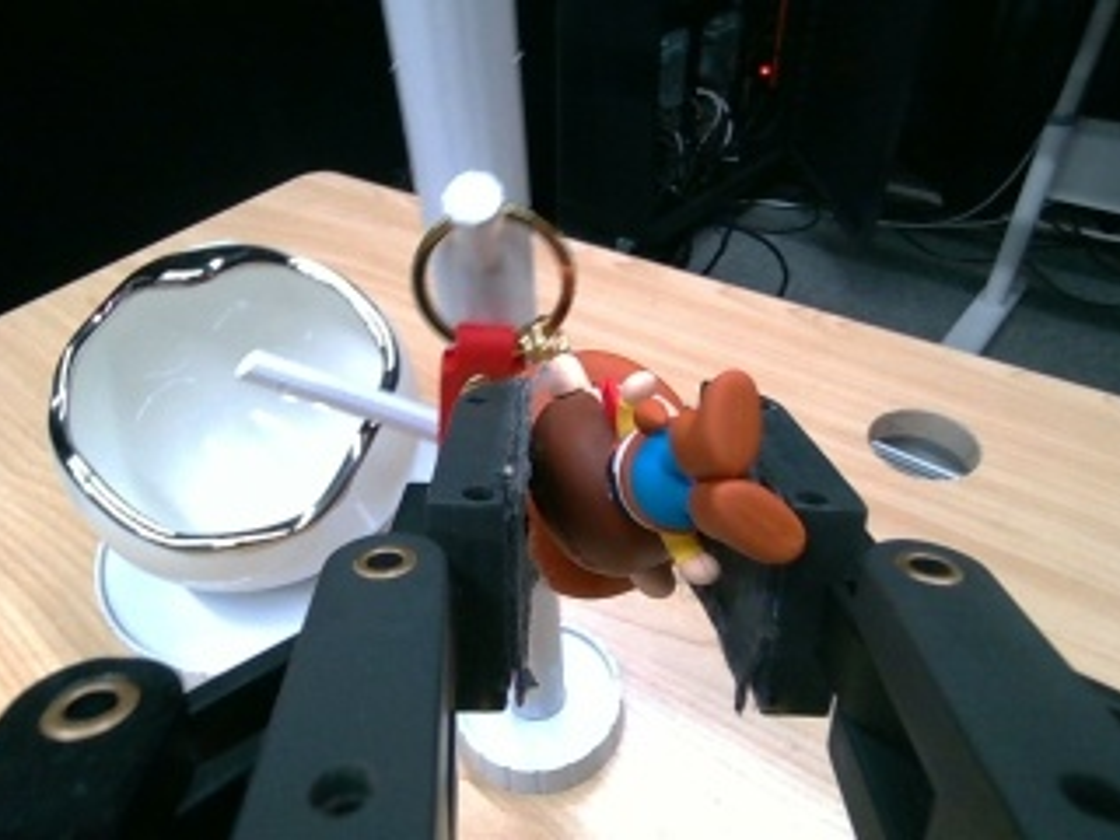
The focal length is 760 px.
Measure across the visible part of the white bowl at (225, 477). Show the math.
Physical size: about 12.4 cm
Edges: (112, 546), (362, 296)
Size in the image = sqrt((362 - 112)^2 + (546 - 296)^2) = 354 px
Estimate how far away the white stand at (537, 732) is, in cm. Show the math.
Physical size: about 5.7 cm
Edges: (504, 788), (591, 641)
Size in the image = sqrt((591 - 504)^2 + (788 - 641)^2) = 171 px
Distance = focal length * physical size / size in the image = 760 * 5.7 / 171 = 25.3 cm
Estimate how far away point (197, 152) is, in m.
1.003
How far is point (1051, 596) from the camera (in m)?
0.293
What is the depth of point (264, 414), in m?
0.332
